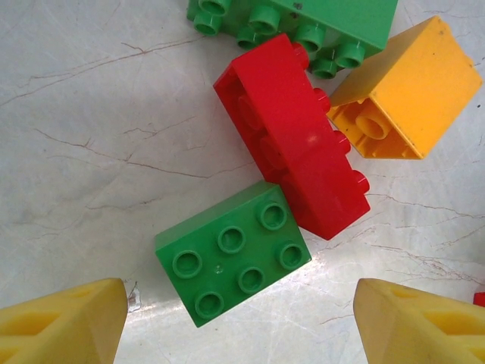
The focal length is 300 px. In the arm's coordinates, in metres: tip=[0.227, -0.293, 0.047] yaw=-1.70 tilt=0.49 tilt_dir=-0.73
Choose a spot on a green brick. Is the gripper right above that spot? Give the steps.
Green brick: at (231, 250)
Going straight down, the gripper lands at: (233, 285)
Gap right in the picture ≈ -0.002 m
Gap up in the picture ≈ 0.013 m
Picture right, in the arm's axes = (cos(yaw), sin(yaw)) = (cos(-1.70), sin(-1.70)) = (-0.129, -0.992)
Picture up, in the arm's axes = (-sin(yaw), cos(yaw)) = (0.992, -0.129)
Move = gap right × picture right + gap up × picture up = -0.002 × (-0.129, -0.992) + 0.013 × (0.992, -0.129) = (0.013, 0.000) m
Goal = tip + move = (0.227, -0.293) + (0.013, 0.000) = (0.240, -0.293) m
Length of the move = √(0.013² + 0.000²) = 0.013 m
Lined up (within 0.02 m)? 0.013 < 0.02, so yes
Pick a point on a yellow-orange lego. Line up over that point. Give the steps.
Yellow-orange lego: at (398, 102)
Going straight down, the gripper lands at: (233, 285)
Gap right in the picture ≈ 0.054 m
Gap up in the picture ≈ 0.061 m
Picture right, in the arm's axes = (cos(yaw), sin(yaw)) = (cos(-1.70), sin(-1.70)) = (-0.129, -0.992)
Picture up, in the arm's axes = (-sin(yaw), cos(yaw)) = (0.992, -0.129)
Move = gap right × picture right + gap up × picture up = 0.054 × (-0.129, -0.992) + 0.061 × (0.992, -0.129) = (0.054, -0.061) m
Goal = tip + move = (0.227, -0.293) + (0.054, -0.061) = (0.281, -0.354) m
Length of the move = √(0.054² + (-0.061)²) = 0.081 m
Lined up before moving (within 0.02 m)? 0.081 ≥ 0.02, so no
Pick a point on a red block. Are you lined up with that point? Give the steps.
Red block: at (273, 105)
Going straight down, the gripper lands at: (233, 285)
Gap right in the picture ≈ 0.010 m
Gap up in the picture ≈ 0.059 m
Picture right, in the arm's axes = (cos(yaw), sin(yaw)) = (cos(-1.70), sin(-1.70)) = (-0.129, -0.992)
Picture up, in the arm's axes = (-sin(yaw), cos(yaw)) = (0.992, -0.129)
Move = gap right × picture right + gap up × picture up = 0.010 × (-0.129, -0.992) + 0.059 × (0.992, -0.129) = (0.057, -0.018) m
Goal = tip + move = (0.227, -0.293) + (0.057, -0.018) = (0.284, -0.311) m
Length of the move = √(0.057² + (-0.018)²) = 0.060 m
Lined up (within 0.02 m)? 0.060 ≥ 0.02, so no
